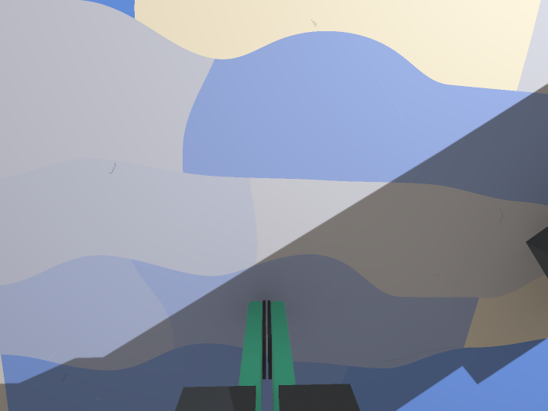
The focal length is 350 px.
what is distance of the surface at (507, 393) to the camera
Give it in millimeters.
~153 millimeters.
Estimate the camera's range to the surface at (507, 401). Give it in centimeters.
~15.4 centimeters.
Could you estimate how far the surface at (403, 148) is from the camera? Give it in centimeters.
~11.4 centimeters.
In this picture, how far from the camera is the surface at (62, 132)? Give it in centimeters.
~10.3 centimeters.
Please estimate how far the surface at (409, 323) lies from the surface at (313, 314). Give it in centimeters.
~3.8 centimeters.
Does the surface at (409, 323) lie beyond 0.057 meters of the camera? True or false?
True.
